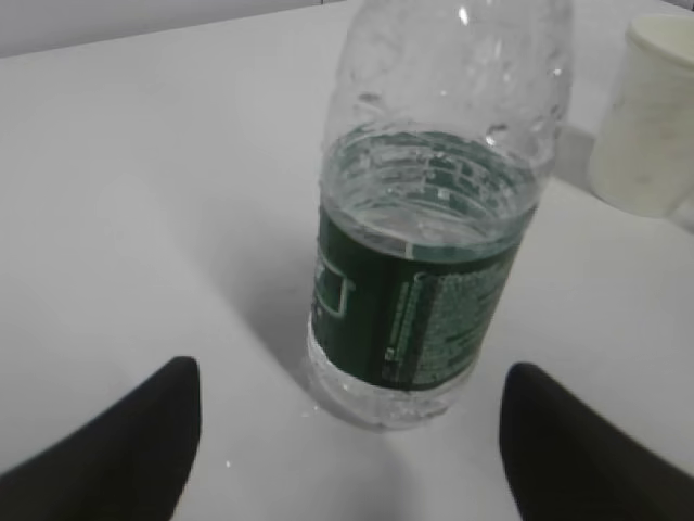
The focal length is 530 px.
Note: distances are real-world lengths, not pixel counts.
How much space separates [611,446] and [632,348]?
0.509ft

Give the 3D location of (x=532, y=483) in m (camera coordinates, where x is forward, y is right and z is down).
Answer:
(0.103, 0.036, 0.046)

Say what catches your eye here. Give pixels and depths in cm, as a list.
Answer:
- bottle [428, 227]: 12.9 cm

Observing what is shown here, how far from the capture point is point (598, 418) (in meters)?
0.09

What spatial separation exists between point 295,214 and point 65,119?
0.525ft

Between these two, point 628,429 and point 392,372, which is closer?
point 392,372

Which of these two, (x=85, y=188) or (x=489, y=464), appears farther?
(x=85, y=188)

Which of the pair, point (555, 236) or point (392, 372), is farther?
point (555, 236)

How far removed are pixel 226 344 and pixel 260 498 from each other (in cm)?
6.0

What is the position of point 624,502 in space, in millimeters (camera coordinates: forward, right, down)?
(73, 37, 35)

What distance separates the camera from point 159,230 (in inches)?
9.77

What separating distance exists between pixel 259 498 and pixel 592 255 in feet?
0.64

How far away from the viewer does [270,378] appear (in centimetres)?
19.1

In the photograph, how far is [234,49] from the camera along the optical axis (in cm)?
43.4

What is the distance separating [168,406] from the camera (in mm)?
99

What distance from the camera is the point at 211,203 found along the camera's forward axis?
0.27 m

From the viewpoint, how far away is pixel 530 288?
0.24 meters

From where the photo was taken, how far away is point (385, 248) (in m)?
0.13
